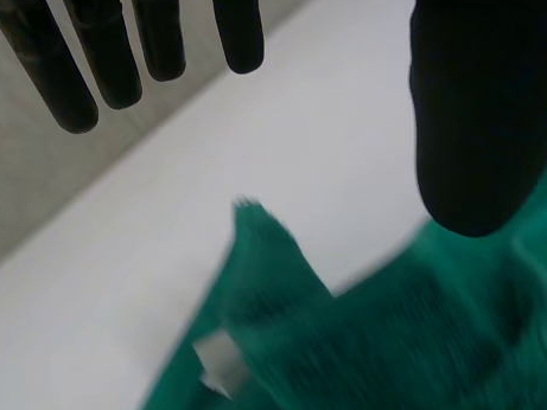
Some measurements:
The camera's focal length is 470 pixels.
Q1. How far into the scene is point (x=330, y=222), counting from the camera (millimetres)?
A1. 380 mm

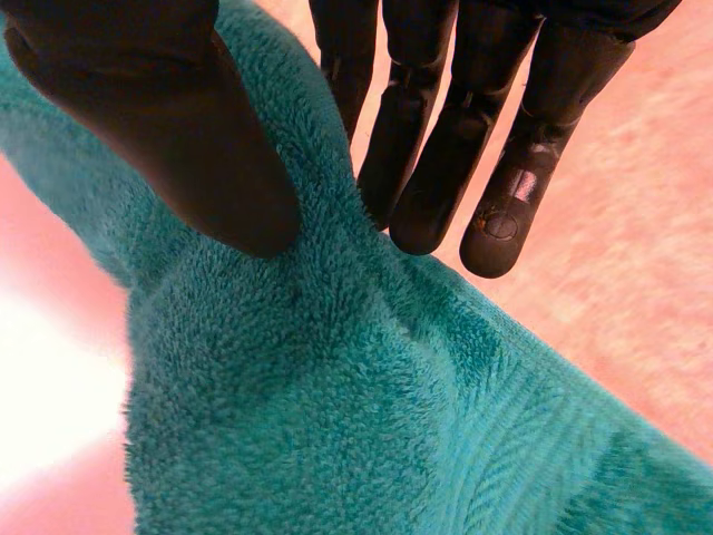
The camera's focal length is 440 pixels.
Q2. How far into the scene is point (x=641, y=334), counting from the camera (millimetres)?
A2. 545 mm

